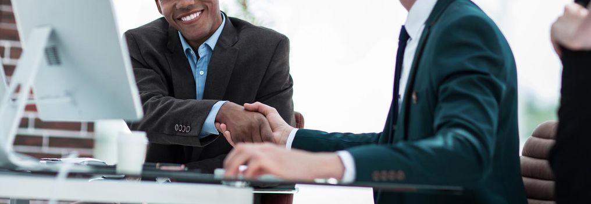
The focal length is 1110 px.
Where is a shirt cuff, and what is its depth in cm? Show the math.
Pixel: (211, 121)
Edges: (202, 137), (220, 101)
Span in the image = √((220 - 202)² + (137 - 101)²) = 40 px
Real span ≈ 9.9 cm
Distance from the camera = focal length × real span / span in the image = 1110 × 9.9 / 40 = 274.7 cm
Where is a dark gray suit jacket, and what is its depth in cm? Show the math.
Pixel: (226, 80)
Edges: (131, 125), (288, 50)
Span in the image = √((288 - 131)² + (125 - 50)²) = 174 px
Real span ≈ 47.1 cm
Distance from the camera = focal length × real span / span in the image = 1110 × 47.1 / 174 = 300.5 cm
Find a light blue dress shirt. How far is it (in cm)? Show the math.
Pixel: (203, 74)
Edges: (208, 134), (222, 13)
Span in the image = √((222 - 208)² + (134 - 13)²) = 122 px
Real span ≈ 33.1 cm
Distance from the camera = focal length × real span / span in the image = 1110 × 33.1 / 122 = 301.2 cm
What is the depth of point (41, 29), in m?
2.146
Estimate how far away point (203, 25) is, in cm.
304.2
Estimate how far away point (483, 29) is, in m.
2.073
